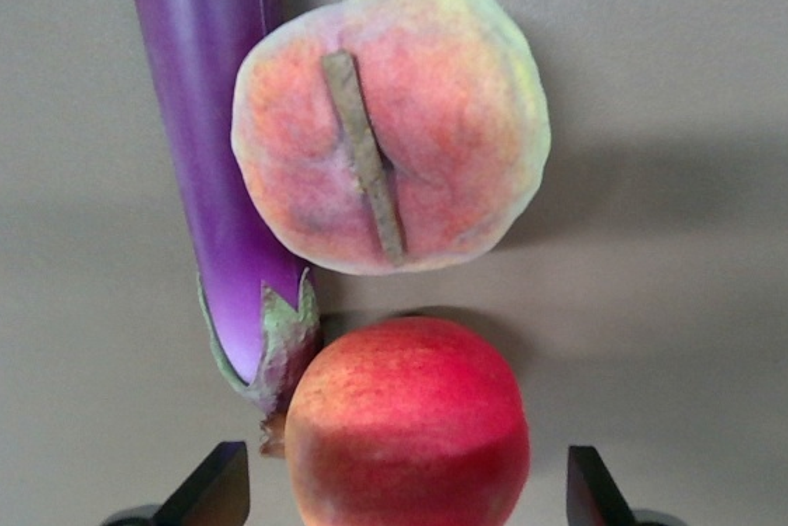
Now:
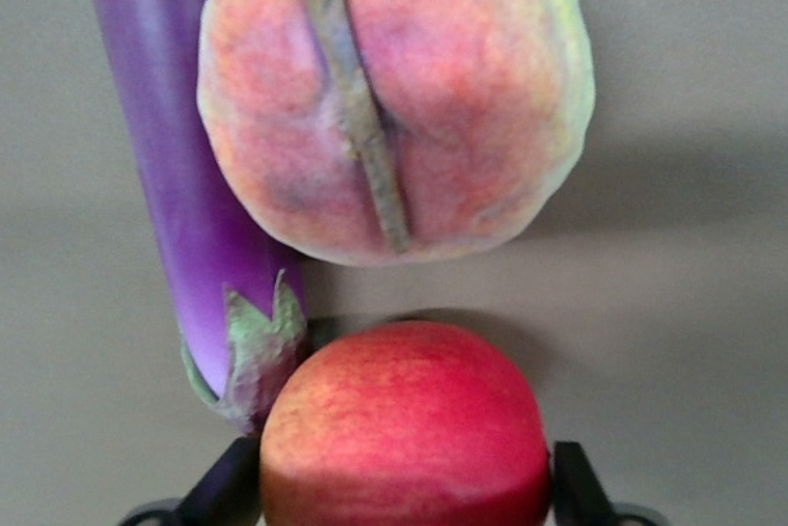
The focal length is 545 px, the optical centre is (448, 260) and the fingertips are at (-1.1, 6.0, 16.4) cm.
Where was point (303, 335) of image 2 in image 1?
[318, 325]
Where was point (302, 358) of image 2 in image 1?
[319, 345]
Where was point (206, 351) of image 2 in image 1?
[237, 342]
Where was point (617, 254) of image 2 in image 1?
[584, 259]
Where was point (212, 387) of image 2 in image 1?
[240, 374]
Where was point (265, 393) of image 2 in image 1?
[290, 374]
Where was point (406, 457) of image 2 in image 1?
[412, 426]
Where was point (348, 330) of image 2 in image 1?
[355, 324]
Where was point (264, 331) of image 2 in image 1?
[291, 321]
